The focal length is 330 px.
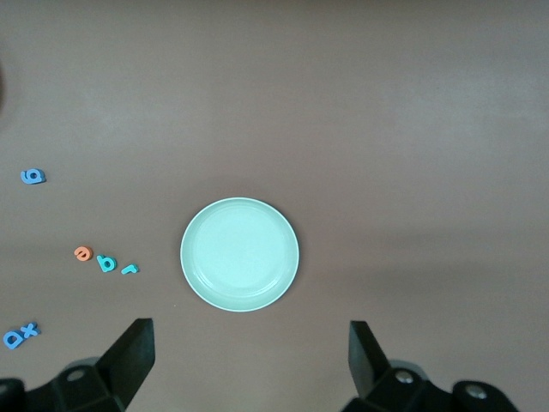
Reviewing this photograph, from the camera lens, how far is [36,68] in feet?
1.75

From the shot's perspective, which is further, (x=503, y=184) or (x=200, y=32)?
(x=503, y=184)

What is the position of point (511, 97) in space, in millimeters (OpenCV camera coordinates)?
(391, -183, 547)

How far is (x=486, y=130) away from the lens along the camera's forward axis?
0.55 m

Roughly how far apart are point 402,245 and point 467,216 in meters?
0.12

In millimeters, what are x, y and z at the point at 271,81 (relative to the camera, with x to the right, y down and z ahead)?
(-8, -205, 541)

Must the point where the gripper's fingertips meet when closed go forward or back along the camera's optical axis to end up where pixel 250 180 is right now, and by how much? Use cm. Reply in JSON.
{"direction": "forward", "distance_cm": 39.9}

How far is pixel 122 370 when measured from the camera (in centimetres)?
11.8

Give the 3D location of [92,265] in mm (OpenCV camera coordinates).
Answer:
(-325, 103, 582)

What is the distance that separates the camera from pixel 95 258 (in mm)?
580

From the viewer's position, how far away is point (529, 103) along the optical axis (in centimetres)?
54.8

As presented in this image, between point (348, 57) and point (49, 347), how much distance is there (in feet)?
2.41

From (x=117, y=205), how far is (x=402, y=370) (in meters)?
0.56

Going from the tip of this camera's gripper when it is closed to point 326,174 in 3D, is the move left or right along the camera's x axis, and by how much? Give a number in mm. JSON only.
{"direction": "right", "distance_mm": 95}

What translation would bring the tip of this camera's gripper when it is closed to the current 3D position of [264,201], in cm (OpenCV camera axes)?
(-1.0, -7.0, 40.3)

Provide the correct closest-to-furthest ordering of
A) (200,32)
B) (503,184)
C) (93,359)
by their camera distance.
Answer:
(200,32), (503,184), (93,359)

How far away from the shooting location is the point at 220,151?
55.5 cm

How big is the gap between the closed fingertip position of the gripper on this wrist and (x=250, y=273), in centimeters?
42.0

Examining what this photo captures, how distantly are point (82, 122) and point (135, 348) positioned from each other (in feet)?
1.75

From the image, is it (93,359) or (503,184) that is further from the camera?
(93,359)

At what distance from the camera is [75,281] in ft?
1.92

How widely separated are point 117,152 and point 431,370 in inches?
26.87

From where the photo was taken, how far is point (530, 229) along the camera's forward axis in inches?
22.70

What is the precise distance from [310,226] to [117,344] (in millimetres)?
463

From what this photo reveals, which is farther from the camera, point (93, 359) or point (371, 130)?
point (93, 359)

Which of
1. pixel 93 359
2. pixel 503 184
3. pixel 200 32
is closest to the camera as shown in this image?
pixel 200 32

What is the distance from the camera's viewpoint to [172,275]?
0.58 m
